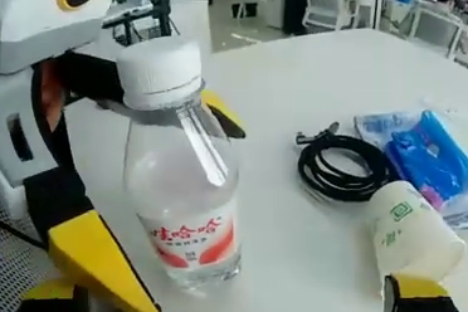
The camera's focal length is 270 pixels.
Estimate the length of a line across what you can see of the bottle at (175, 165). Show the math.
Real size: about 4.9 cm
Edges: (125, 182), (230, 147)
Size in pixels = sqrt((230 - 125)^2 + (182 - 147)^2) = 111 px
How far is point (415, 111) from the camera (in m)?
0.394
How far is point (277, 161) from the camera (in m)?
0.307
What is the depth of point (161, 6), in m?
0.714
